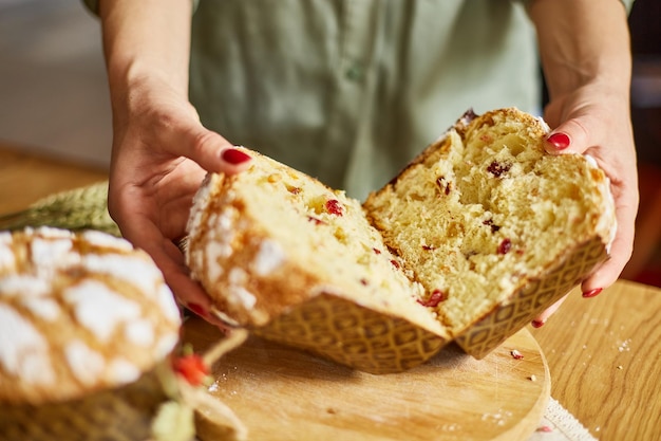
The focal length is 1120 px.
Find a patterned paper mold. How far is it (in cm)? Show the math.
Location: (354, 335)
Endpoints: (257, 329), (436, 350)
Size in the image = sqrt((436 - 257)**2 + (350 - 329)**2) = 180 px
Physical size ~ 9.3 cm
Distance from the camera = focal length * physical size / size in the image = 1120 * 9.3 / 180 = 57.9 cm
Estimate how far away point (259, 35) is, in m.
0.851
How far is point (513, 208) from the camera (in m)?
0.624
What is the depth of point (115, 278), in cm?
50.4
